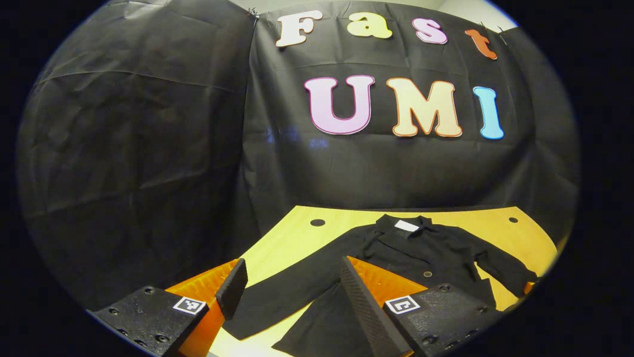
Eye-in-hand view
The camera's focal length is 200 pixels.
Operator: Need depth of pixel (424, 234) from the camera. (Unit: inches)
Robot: approximately 19.5 in
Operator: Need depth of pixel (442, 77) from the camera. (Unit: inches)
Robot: approximately 24.2 in
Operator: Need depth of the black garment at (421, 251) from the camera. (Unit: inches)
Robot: approximately 16.7 in
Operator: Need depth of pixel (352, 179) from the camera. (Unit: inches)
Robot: approximately 31.6 in
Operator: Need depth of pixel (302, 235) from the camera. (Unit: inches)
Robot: approximately 21.2 in
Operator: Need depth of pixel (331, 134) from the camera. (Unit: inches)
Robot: approximately 30.9 in
